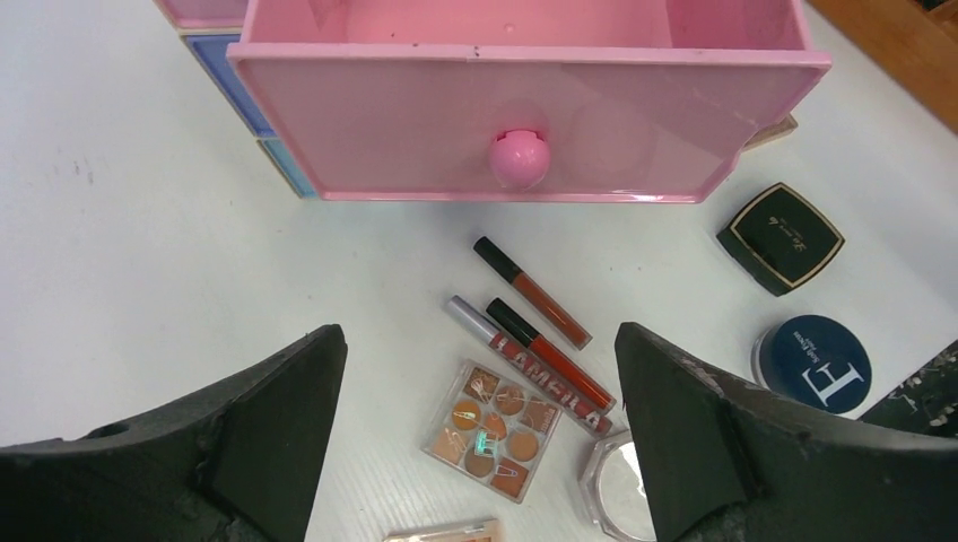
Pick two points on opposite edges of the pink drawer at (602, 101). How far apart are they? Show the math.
Real size ≈ 14.9 cm
Edges: (255, 101), (799, 101)
Size in pixels = 799 - 255 = 544 px
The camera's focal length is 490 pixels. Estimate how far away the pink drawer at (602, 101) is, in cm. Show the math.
Depth = focal length * real size / size in pixels = 490 * 14.9 / 544 = 13.4 cm
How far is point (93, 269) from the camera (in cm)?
34.6
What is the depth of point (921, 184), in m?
0.38
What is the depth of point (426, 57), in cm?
11.8
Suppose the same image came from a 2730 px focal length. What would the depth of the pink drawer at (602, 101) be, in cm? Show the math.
Depth = focal length * real size / size in pixels = 2730 * 14.9 / 544 = 74.8 cm
